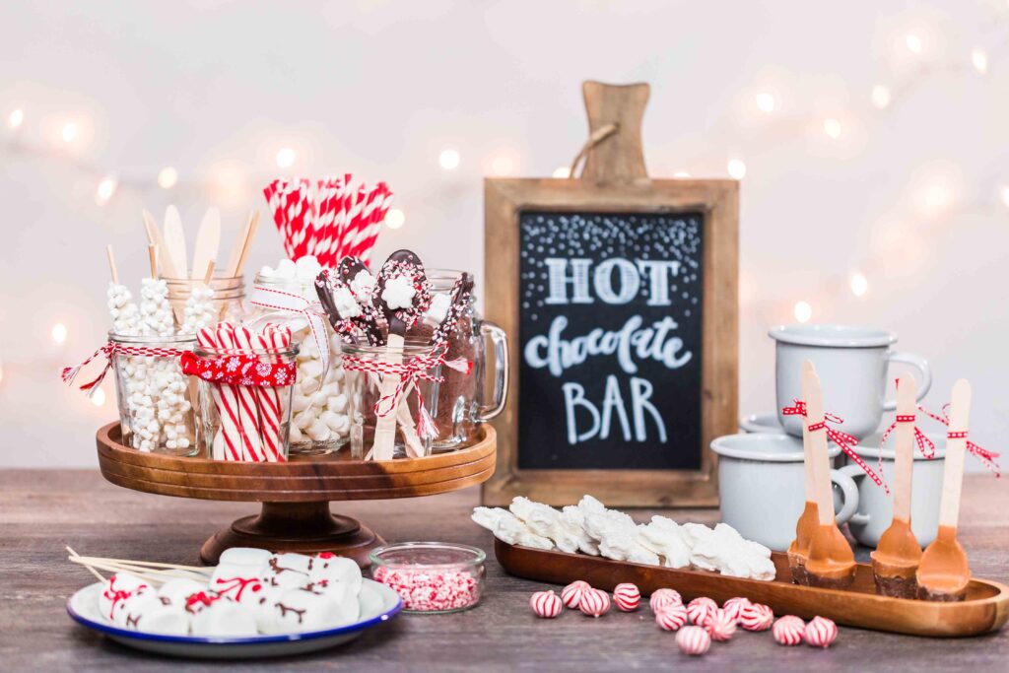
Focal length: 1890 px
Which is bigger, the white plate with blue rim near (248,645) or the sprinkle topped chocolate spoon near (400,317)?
the white plate with blue rim
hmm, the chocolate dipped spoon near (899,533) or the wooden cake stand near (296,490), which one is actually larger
the wooden cake stand
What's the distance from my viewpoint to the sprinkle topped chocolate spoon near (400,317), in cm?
around 140 centimetres
